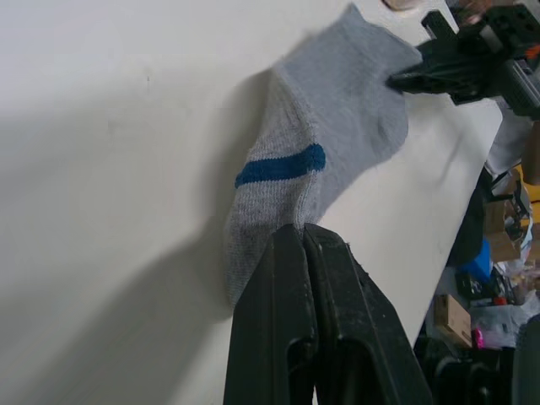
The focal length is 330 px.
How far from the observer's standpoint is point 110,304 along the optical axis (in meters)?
0.098

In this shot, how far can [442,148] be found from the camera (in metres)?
0.343

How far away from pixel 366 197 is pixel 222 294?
0.127 metres

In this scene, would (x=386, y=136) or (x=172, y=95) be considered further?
(x=386, y=136)

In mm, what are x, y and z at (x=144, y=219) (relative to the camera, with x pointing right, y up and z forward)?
(-43, -6, 112)

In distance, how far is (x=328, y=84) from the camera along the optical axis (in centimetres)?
20.4

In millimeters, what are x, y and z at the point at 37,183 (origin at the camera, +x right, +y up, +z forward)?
(-67, 5, 95)

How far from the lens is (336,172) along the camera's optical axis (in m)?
0.183

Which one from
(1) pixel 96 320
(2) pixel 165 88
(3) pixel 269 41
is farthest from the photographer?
(3) pixel 269 41

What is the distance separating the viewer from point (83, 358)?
3.52 inches

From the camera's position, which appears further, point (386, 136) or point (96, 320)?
point (386, 136)

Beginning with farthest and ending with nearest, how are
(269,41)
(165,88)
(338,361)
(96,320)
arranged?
(269,41)
(165,88)
(96,320)
(338,361)

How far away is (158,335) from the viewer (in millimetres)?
103

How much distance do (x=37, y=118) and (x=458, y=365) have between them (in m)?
0.327

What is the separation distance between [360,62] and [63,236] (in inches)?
8.25

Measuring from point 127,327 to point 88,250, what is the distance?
0.026 metres

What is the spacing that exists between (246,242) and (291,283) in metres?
0.051

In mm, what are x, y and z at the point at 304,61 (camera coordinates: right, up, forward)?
(20, 85, 201)

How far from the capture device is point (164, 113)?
13.5 centimetres

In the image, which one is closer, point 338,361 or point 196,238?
point 338,361

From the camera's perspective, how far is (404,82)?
0.239 metres

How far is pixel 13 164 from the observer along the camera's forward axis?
93 mm

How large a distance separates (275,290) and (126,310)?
0.193 ft
